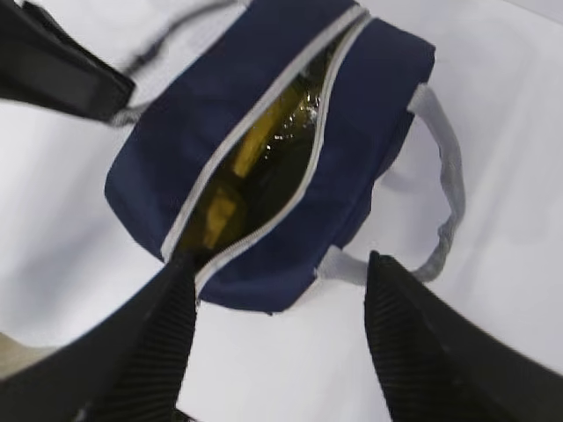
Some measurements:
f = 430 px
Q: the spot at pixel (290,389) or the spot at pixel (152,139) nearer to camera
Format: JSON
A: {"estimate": "spot at pixel (152,139)"}
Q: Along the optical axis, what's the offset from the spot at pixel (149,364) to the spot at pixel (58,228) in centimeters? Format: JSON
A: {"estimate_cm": 38.4}
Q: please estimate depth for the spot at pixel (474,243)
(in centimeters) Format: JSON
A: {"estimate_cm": 45.4}
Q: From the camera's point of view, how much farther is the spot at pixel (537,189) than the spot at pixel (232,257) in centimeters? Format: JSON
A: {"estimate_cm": 19.4}
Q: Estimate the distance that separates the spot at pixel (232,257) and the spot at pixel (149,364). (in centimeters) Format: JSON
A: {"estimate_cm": 18.8}
